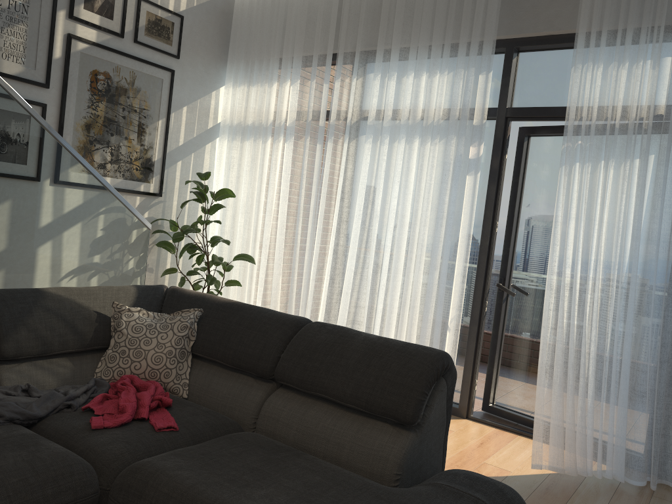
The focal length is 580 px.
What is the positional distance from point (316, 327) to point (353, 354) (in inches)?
10.0

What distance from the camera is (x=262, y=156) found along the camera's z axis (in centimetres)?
458

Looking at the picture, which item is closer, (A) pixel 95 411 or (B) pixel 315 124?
(A) pixel 95 411

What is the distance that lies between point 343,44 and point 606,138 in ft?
6.45

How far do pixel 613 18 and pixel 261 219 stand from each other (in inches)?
110

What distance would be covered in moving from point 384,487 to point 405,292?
2.13 meters

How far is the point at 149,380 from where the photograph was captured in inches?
96.8

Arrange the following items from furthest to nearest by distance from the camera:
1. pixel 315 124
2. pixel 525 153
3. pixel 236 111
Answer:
pixel 236 111 → pixel 315 124 → pixel 525 153

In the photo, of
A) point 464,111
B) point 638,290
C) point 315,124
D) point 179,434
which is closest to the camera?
point 179,434

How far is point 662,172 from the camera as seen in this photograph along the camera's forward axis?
2999 mm

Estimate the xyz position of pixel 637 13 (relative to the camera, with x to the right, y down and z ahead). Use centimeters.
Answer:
(161, -127, 311)

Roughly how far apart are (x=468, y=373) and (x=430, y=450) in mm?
1812

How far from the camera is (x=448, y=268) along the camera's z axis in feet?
12.2

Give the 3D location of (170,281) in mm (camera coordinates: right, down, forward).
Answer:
(-1359, 245, 4773)

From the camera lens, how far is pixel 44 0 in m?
3.66

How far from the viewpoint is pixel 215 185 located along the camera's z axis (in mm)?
4892

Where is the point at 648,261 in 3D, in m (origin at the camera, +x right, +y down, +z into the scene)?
(1.63, 0.05, 3.03)

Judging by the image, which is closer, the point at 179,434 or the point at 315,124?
the point at 179,434

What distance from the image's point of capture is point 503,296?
12.9 ft

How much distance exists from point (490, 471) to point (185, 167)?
323 centimetres

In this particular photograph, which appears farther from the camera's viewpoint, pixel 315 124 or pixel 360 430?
pixel 315 124

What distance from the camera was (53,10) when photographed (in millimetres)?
3707

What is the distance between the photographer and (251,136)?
4.69 meters
